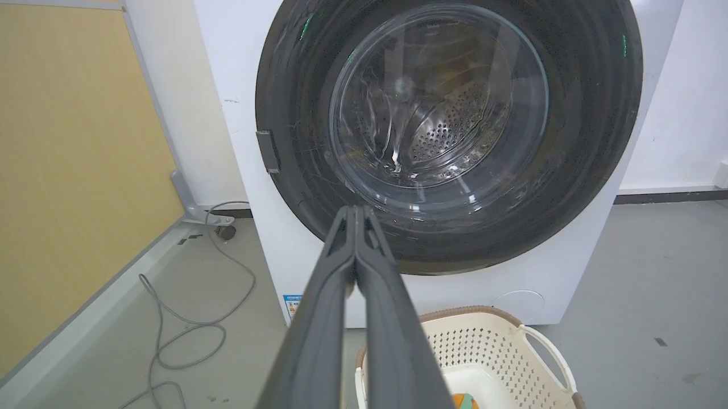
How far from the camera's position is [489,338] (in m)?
0.515

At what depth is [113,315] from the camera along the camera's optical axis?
754 millimetres

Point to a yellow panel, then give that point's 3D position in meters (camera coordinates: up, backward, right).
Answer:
(67, 170), at (0.064, -0.661, -0.729)

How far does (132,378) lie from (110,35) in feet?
2.925

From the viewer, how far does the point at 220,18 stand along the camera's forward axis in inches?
13.36

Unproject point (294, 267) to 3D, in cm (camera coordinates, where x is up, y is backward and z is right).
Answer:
(-13.9, -54.0, -12.9)

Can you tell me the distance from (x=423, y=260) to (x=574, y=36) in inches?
14.23

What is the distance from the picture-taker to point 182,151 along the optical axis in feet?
3.318

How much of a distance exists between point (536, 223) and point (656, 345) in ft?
1.581

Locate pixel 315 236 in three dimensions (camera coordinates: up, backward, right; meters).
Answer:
(-0.073, -0.501, -0.081)

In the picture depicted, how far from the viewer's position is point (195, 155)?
3.338ft

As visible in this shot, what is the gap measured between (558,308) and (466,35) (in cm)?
56.5

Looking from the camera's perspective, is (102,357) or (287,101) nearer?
(287,101)

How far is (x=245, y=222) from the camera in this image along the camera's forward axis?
44.25 inches

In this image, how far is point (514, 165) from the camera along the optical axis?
433 millimetres

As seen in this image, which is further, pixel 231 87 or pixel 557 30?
pixel 231 87

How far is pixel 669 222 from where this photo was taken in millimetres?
888
